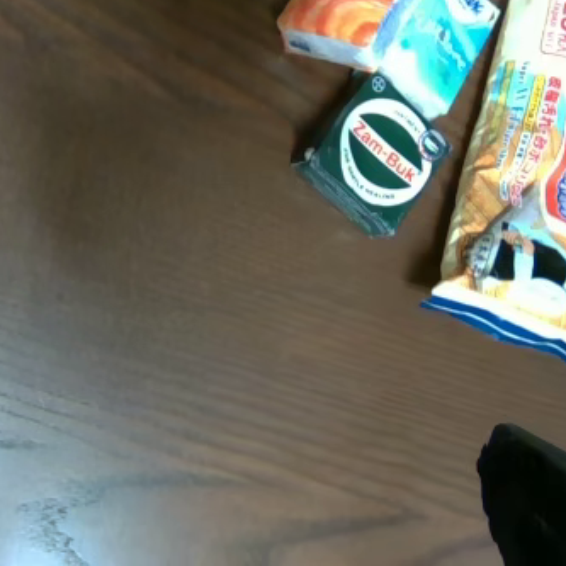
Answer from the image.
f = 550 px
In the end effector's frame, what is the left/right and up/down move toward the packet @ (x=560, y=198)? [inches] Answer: Right: 7.4 inches / down: 1.1 inches.
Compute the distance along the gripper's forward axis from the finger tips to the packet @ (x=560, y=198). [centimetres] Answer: Around 21.0 centimetres.
